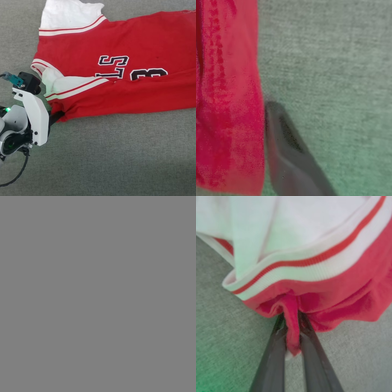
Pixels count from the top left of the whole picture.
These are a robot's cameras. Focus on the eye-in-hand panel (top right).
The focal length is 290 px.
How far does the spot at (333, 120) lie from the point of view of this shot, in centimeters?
10.5
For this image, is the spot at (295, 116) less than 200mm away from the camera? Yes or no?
yes
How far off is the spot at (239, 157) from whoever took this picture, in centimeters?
9.9
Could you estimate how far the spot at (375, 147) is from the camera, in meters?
0.108
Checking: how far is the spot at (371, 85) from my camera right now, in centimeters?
10.6
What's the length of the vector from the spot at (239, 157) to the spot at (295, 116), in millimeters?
23
